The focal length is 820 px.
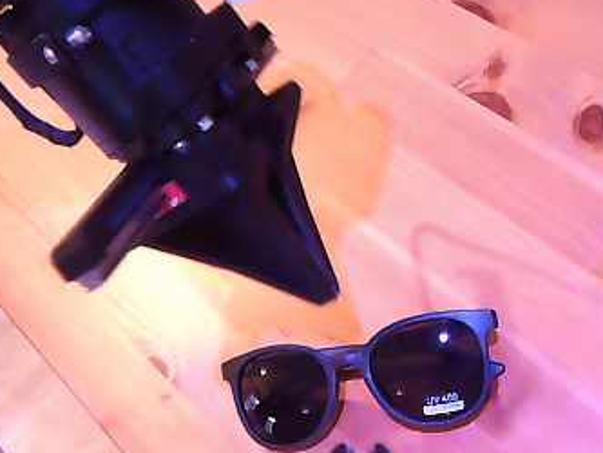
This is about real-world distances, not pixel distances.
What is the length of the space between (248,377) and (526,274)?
0.147 m

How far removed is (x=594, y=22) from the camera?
1.530 ft

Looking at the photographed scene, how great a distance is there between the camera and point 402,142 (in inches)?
18.54

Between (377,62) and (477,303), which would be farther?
(377,62)

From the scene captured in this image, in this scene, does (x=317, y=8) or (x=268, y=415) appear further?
(x=317, y=8)

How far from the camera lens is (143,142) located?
28.5cm

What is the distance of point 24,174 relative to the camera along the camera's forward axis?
1.839 ft

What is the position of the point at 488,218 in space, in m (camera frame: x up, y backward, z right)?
(0.004, -0.428, 0.098)

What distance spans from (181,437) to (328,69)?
0.786ft

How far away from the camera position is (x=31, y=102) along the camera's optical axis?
592mm

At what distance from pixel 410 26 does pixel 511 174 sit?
0.424 feet

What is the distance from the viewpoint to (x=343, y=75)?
0.511m

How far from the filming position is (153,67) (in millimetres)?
278

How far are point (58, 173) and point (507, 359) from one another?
321 millimetres

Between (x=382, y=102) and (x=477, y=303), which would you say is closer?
(x=477, y=303)

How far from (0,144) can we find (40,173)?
0.047m

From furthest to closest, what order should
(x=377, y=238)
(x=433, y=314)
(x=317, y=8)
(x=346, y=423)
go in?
(x=317, y=8), (x=377, y=238), (x=346, y=423), (x=433, y=314)

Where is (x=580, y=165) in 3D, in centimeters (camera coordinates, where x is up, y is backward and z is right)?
(3.2, -42.5, 14.5)

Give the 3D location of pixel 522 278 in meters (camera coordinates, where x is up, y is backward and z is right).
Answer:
(-0.026, -0.404, 0.111)

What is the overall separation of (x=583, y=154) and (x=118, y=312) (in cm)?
27.3

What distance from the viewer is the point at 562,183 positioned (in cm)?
42.3

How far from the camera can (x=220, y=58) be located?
0.300 metres

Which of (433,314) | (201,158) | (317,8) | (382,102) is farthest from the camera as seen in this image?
(317,8)
